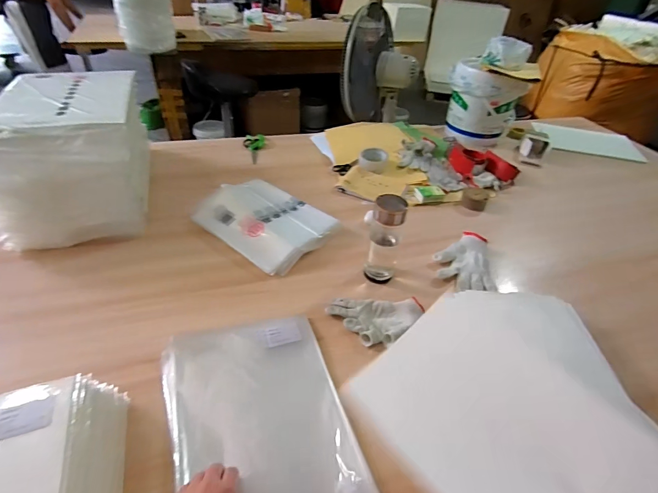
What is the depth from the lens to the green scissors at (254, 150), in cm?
120.3
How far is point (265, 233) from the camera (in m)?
0.861
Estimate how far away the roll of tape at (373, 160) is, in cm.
110.7
